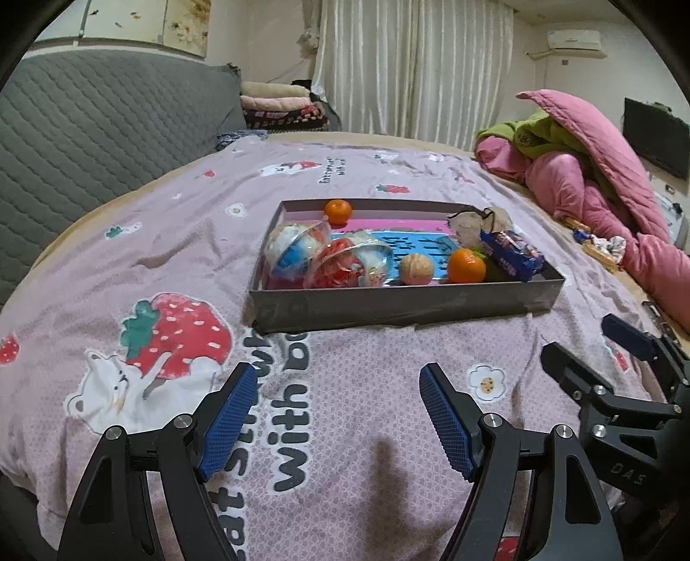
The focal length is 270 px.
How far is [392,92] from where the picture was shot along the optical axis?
82.04 inches

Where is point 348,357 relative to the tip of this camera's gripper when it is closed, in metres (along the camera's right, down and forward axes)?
(0.005, 0.008, 0.051)

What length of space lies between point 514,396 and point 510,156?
102.5 centimetres

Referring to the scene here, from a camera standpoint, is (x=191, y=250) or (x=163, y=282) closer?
(x=163, y=282)

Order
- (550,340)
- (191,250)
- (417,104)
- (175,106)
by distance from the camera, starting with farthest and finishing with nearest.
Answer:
1. (417,104)
2. (175,106)
3. (191,250)
4. (550,340)

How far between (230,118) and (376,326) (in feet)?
5.47

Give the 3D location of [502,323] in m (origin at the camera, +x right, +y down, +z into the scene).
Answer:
(0.144, 0.025, 0.205)

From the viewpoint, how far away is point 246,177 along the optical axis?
20.03 inches

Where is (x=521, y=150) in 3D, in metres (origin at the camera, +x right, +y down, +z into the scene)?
(0.684, -0.551, 0.727)

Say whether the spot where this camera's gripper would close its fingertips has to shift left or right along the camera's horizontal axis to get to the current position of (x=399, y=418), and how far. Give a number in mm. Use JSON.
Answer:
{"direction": "right", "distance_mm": 35}

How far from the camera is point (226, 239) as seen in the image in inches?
12.32

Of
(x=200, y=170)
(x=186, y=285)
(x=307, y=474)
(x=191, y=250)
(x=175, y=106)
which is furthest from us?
(x=175, y=106)

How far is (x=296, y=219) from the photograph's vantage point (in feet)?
1.20

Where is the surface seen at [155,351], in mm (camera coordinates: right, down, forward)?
(-146, 44, 170)

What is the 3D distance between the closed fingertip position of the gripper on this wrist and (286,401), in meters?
0.05

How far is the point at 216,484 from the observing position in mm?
102

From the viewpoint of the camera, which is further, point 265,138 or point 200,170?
point 265,138

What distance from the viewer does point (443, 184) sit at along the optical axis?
584 mm

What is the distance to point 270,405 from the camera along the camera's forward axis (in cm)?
14.7

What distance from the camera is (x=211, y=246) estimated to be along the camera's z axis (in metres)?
0.30

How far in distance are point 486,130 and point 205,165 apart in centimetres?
115.0

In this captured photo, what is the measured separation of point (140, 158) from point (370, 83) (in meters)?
2.44

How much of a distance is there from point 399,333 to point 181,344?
16.4cm

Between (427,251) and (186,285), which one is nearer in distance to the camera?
(186,285)

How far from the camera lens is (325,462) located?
12.1cm

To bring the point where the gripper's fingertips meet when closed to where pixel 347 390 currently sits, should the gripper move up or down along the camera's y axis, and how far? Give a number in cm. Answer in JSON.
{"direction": "down", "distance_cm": 2.5}

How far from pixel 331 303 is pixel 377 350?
0.153 feet
